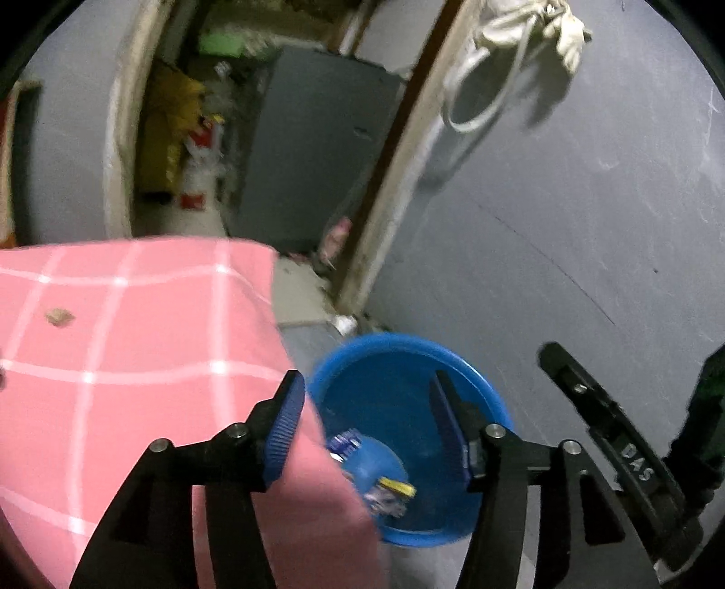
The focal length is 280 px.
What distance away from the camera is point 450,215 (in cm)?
73.0

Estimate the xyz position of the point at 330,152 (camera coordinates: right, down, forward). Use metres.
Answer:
(-0.125, -0.562, 0.909)

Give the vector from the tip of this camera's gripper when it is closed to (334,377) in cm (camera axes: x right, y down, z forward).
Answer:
(-3.5, 4.8, 18.1)

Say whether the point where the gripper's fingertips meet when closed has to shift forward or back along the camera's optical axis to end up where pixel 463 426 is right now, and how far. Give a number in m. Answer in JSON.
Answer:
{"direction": "back", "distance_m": 0.050}

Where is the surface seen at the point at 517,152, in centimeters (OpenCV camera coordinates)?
(36.9, -36.7, 52.2)

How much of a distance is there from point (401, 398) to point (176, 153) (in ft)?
4.863

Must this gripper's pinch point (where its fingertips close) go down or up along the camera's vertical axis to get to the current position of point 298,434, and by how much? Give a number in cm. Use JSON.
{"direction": "down", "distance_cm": 4.2}

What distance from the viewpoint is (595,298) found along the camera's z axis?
417 mm

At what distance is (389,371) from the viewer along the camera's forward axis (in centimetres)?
39.8

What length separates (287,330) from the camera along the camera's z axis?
89.0 centimetres

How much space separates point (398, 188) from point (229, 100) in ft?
3.593

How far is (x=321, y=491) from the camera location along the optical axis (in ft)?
0.421

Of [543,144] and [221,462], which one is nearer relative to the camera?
[221,462]

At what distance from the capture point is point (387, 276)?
3.075 ft

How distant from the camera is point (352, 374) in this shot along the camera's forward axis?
1.185ft

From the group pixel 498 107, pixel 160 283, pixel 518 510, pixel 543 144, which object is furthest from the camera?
pixel 498 107

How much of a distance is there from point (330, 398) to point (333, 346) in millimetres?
570

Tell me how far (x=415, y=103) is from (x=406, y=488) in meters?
0.889

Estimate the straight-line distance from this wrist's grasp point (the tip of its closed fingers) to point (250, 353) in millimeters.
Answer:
88

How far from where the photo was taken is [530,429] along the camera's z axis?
1.773 feet

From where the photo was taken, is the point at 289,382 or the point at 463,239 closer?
the point at 289,382

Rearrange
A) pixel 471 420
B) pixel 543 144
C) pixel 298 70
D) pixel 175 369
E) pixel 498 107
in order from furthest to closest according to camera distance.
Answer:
1. pixel 298 70
2. pixel 498 107
3. pixel 543 144
4. pixel 175 369
5. pixel 471 420

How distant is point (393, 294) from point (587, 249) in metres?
0.650

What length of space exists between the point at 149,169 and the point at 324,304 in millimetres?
1187

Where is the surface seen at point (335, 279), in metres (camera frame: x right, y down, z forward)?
(-0.106, -0.094, 1.006)

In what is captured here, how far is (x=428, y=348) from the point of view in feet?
1.245

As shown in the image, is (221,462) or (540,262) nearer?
(221,462)
